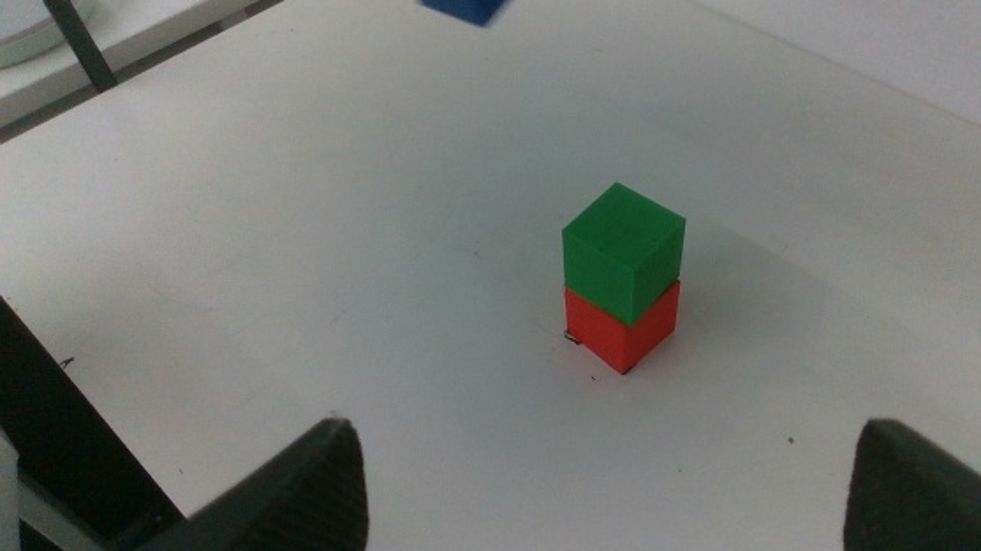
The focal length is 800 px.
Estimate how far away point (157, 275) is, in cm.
55.8
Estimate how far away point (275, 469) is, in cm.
9.7
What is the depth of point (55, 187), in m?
0.62
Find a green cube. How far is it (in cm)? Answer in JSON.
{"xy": [624, 240], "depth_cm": 42.6}
